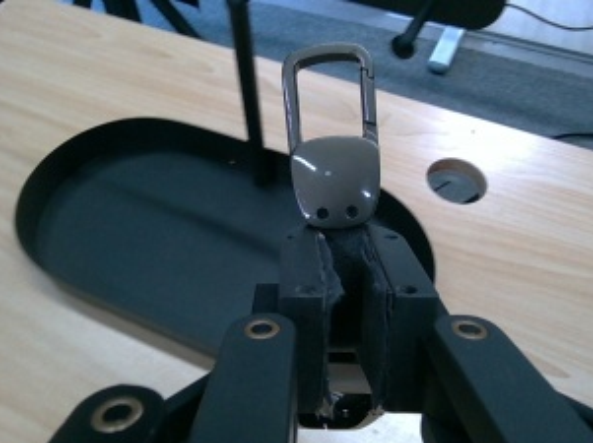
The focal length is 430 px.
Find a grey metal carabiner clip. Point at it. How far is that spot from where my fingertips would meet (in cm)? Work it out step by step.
Where the fingertips would meet: pixel (336, 260), depth ≈ 11.2 cm
Grey metal carabiner clip: pixel (335, 178), depth ≈ 10.9 cm
Ahead = object depth - fingertip depth = 10.9 - 11.2 = -0.3 cm
Right of the fingertips ≈ 0.0 cm
Down from the fingertips ≈ -2.1 cm
Distance = √(ahead² + right² + down²) = √((-0.3)² + 0.0² + (-2.1)²) = 2.1 cm
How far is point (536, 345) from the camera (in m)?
0.277
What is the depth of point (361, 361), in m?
0.094
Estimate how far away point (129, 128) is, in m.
0.346
